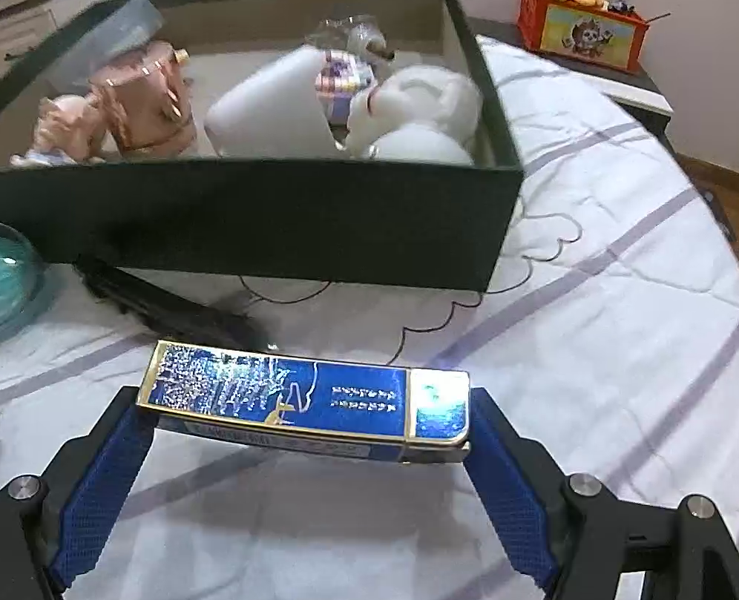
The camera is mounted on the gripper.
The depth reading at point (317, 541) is 11.5cm.
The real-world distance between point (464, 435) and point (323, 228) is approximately 7.9cm.
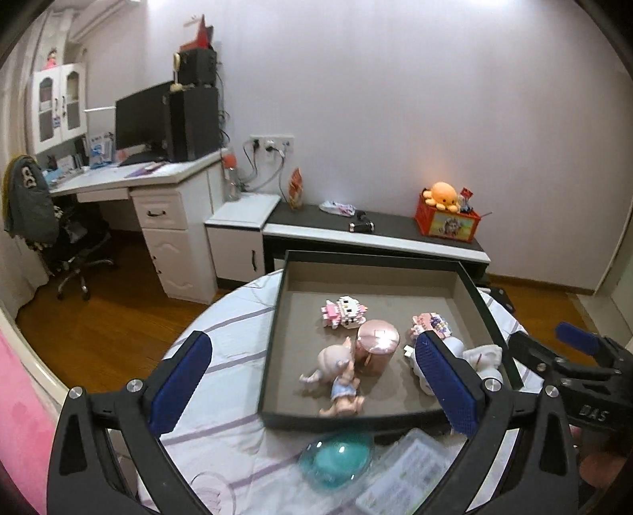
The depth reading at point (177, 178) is 84.8cm.
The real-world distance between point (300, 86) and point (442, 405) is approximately 136.6cm.
